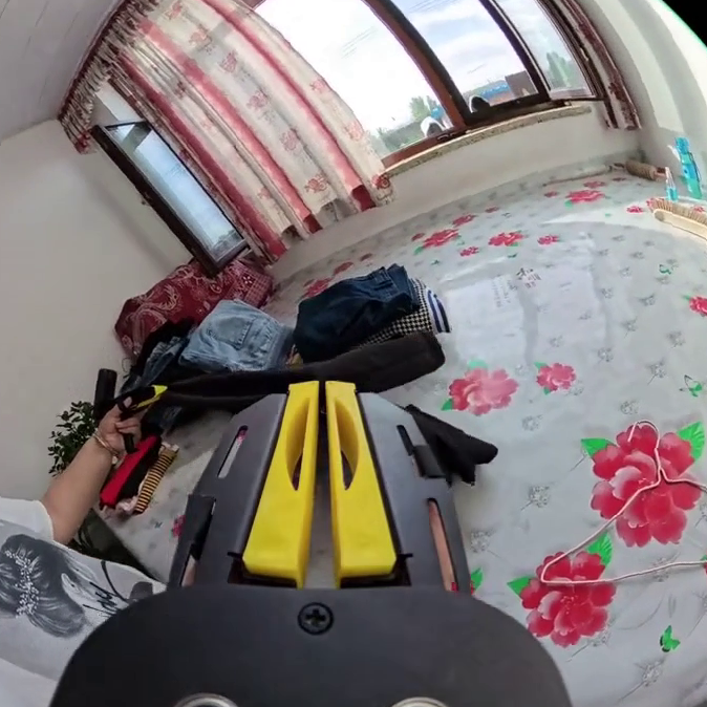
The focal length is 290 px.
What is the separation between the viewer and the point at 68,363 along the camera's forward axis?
4.263ft

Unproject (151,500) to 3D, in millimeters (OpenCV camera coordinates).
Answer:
(-771, 556, 861)

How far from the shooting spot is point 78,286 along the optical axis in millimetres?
1421

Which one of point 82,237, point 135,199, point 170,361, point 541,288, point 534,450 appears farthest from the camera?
point 135,199

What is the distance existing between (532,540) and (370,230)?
187.5 cm

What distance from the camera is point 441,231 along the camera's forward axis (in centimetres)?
151.3

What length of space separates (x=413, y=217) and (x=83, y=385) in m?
2.37

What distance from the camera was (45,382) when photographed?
1.15 meters

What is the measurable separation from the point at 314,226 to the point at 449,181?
903 mm

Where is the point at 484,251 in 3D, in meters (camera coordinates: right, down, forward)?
(0.529, -0.415, 1.115)

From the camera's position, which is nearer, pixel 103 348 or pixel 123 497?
pixel 123 497

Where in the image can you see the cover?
(597, 318)

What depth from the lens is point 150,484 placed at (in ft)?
2.95

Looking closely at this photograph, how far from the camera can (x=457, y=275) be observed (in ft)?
3.48

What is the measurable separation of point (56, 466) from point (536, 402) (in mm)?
1958

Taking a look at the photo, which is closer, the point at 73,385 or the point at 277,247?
the point at 73,385

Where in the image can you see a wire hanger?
(654, 516)

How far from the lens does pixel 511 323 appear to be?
730mm

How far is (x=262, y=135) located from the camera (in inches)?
59.92
